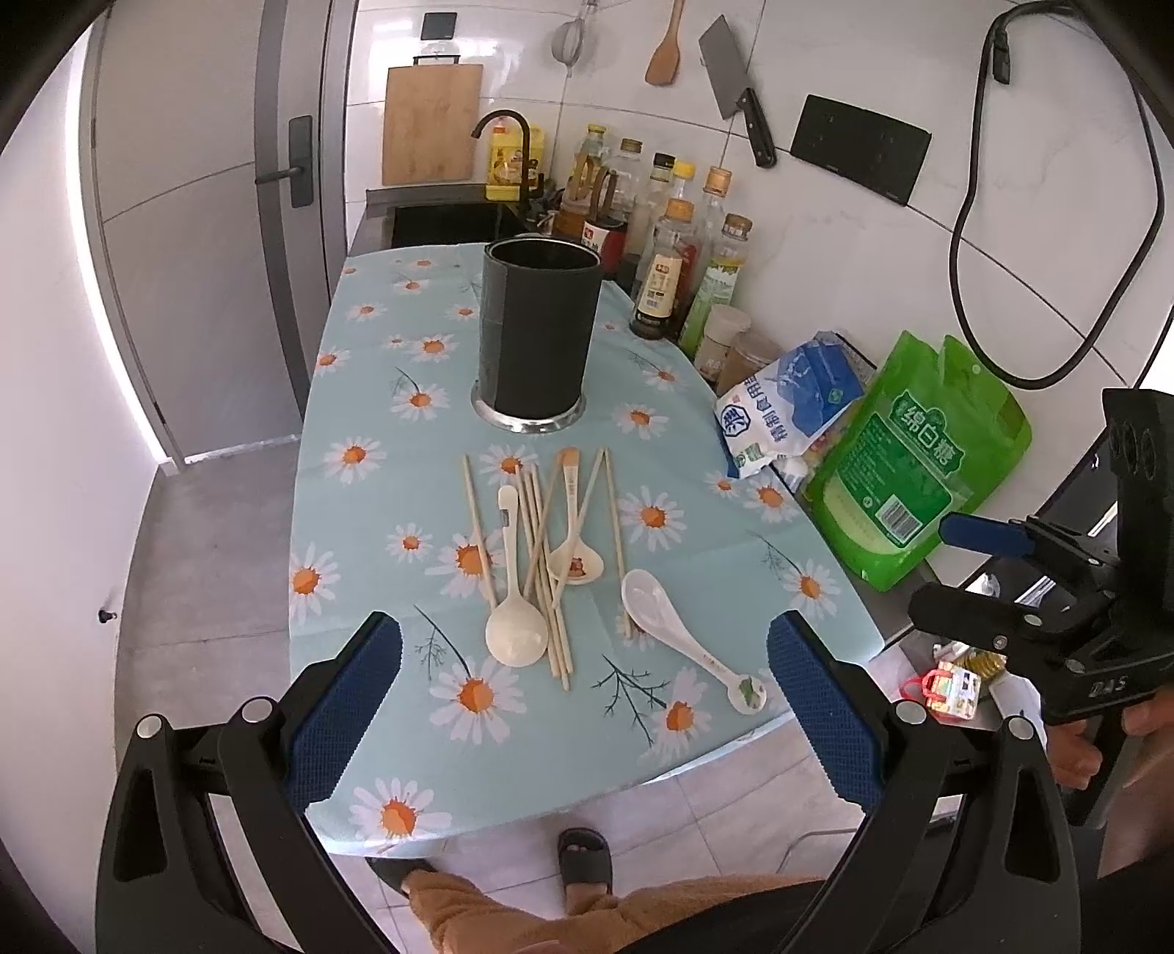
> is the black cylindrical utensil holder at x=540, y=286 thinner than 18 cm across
Yes
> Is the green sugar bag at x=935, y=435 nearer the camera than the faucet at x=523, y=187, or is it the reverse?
The green sugar bag
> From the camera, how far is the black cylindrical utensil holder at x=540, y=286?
Around 33.3 cm
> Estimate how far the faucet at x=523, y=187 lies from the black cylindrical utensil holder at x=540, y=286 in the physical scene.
Around 92.7 cm
